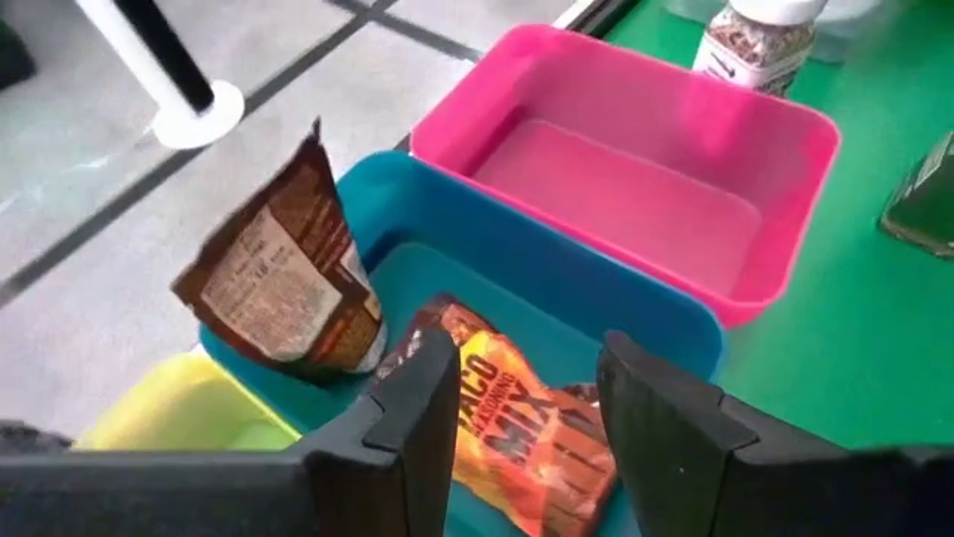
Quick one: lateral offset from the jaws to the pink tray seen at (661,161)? Around 10.5 cm to the right.
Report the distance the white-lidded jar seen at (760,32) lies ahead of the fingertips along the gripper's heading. Estimated 16.4 cm.
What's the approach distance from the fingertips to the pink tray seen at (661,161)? About 22.1 cm along the axis.
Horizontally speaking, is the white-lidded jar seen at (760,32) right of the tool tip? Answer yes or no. yes
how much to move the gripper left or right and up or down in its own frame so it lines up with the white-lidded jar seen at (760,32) Move 12.6 cm to the right and 8.6 cm up.
